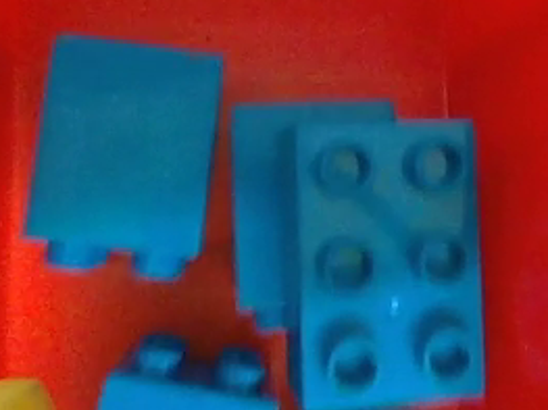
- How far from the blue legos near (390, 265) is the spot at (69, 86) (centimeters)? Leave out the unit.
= 6.7
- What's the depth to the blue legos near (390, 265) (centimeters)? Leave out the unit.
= 13.8
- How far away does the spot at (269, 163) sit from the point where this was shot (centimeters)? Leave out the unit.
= 15.7
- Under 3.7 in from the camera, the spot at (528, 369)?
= no
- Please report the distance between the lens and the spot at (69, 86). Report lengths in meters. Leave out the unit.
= 0.154
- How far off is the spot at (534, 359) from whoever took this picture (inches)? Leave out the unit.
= 5.6
